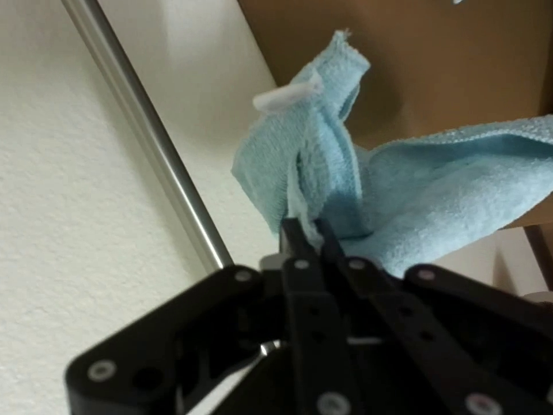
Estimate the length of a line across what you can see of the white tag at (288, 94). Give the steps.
Physical span ≈ 2.7 cm
Opposite edges: (255, 108), (321, 82)
Span in the image = √((321 - 255)² + (108 - 82)²) = 71 px
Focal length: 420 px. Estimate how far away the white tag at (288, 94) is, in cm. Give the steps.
Depth = focal length · physical span / span in the image = 420 · 2.7 / 71 = 16.0 cm
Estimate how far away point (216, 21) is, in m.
0.443
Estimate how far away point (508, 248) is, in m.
0.977
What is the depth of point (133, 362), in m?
0.088
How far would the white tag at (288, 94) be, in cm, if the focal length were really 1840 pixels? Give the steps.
Depth = focal length · physical span / span in the image = 1840 · 2.7 / 71 = 70.0 cm
